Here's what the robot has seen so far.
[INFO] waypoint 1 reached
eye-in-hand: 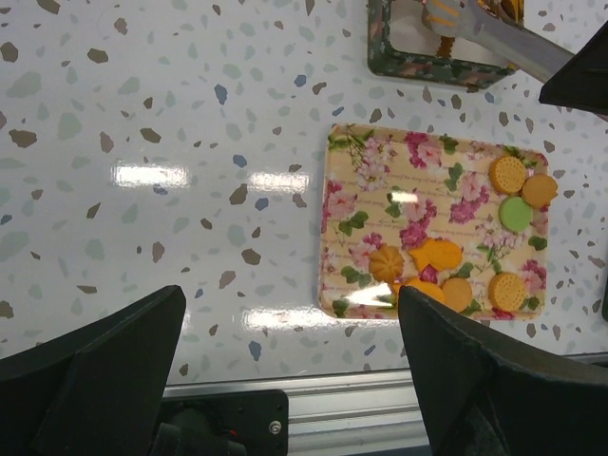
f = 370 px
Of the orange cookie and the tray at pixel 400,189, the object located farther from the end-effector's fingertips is the orange cookie.
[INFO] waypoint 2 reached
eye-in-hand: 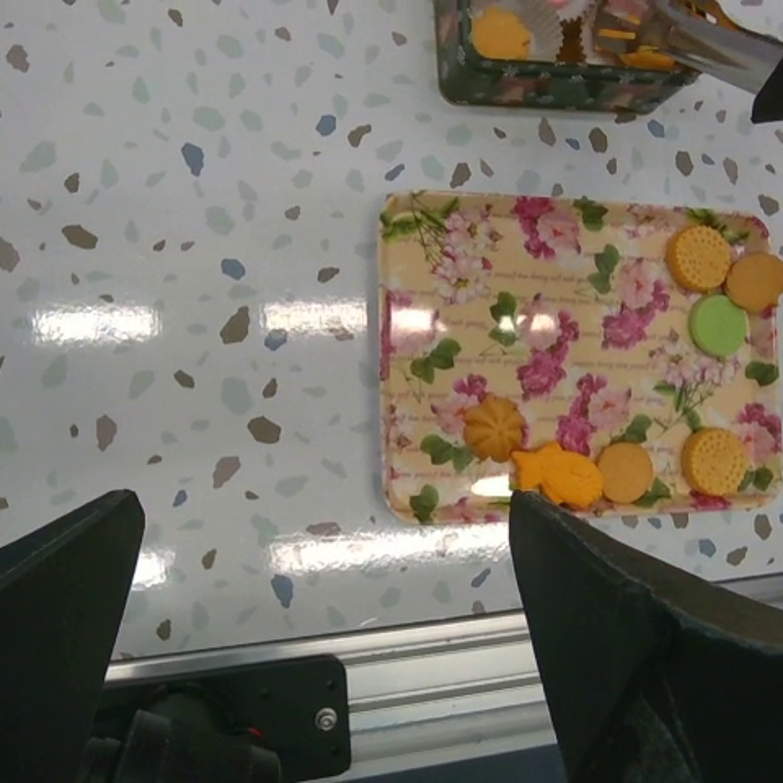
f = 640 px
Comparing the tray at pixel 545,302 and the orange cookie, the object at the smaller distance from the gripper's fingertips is the tray.
